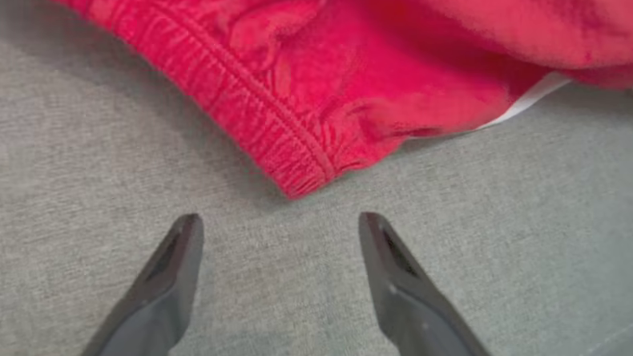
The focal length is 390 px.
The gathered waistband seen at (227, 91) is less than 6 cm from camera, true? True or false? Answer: False
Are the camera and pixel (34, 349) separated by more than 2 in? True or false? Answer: True
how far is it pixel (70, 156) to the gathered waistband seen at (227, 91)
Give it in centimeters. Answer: 6.3 cm
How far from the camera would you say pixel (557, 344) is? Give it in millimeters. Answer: 168 mm
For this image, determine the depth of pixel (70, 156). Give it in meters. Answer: 0.129 m
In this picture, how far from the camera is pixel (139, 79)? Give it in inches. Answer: 5.7 in
